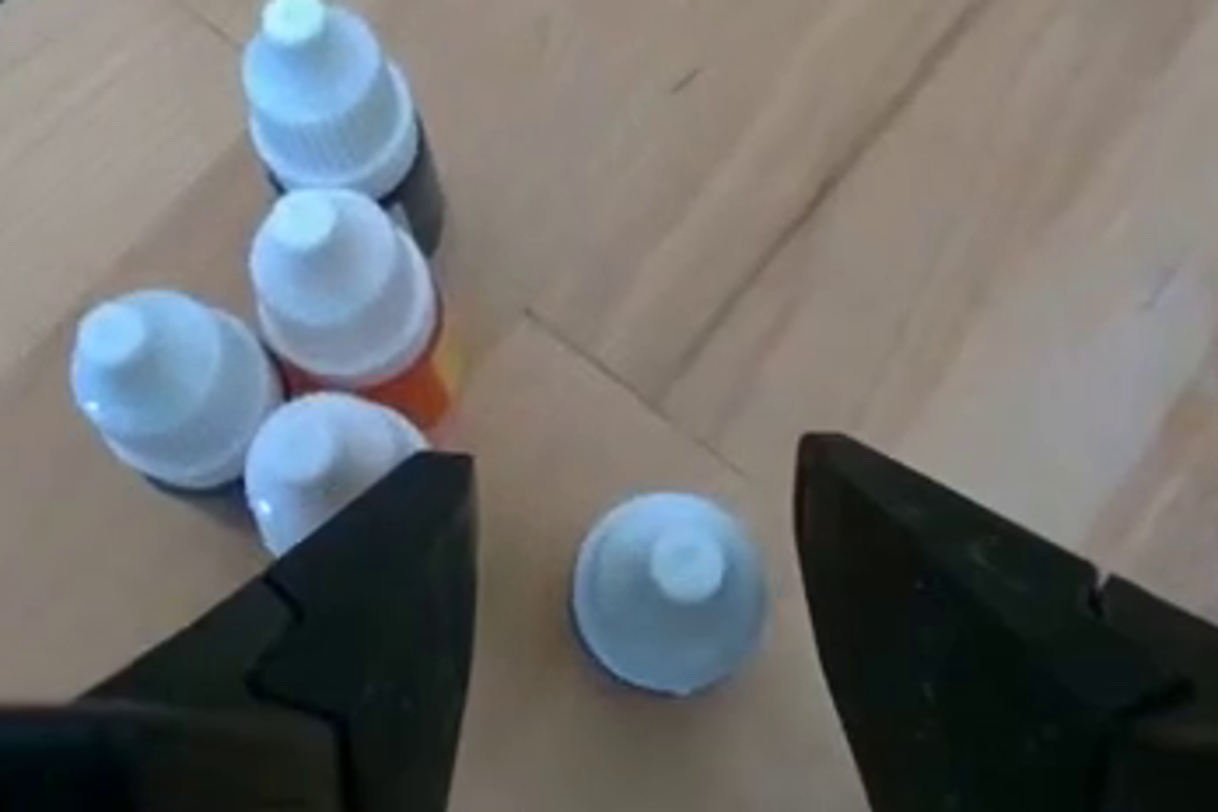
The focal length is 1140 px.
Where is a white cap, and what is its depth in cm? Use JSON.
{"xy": [180, 393], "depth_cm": 10.2}
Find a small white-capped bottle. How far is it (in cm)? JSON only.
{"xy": [670, 575], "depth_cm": 9.1}
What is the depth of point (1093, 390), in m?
0.140
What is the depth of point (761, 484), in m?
0.137
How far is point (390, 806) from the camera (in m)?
0.070
